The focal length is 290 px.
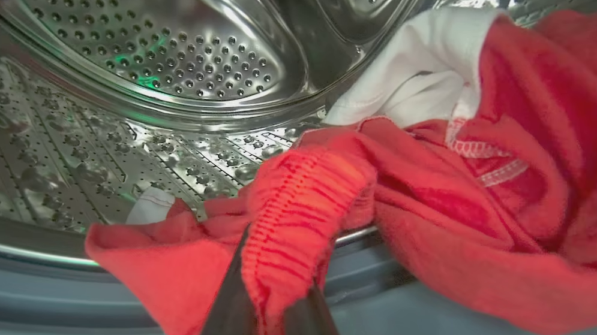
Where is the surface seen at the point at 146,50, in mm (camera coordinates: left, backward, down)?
(181, -350, -141)

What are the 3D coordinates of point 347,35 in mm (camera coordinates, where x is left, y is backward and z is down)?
(-57, -359, -154)

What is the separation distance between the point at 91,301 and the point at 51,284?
20 millimetres

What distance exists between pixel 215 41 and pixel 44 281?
1.029 ft

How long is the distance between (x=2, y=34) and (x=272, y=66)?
303 millimetres

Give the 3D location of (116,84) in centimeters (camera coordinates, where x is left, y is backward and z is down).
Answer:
(23.0, -36.3, -10.6)

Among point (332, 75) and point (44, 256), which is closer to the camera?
point (44, 256)

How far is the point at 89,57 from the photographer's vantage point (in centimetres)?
34.0

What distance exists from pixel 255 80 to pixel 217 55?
0.183ft

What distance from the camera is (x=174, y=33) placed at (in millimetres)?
343

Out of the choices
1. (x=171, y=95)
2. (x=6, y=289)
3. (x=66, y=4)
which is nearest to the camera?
(x=6, y=289)

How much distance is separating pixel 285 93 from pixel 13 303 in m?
0.347

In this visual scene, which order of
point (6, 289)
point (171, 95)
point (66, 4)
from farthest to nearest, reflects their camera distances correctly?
point (171, 95), point (66, 4), point (6, 289)

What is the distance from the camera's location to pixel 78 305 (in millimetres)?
124

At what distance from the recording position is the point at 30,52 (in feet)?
1.038

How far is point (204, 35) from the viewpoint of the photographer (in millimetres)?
351

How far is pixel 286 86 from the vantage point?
1.304 feet

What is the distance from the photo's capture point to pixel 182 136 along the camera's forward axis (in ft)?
1.247

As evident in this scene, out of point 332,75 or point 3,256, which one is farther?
point 332,75

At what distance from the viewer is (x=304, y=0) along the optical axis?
339 millimetres

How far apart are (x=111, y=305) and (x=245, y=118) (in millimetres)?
302

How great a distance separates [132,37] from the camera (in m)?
0.338

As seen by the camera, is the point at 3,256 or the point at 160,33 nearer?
the point at 3,256
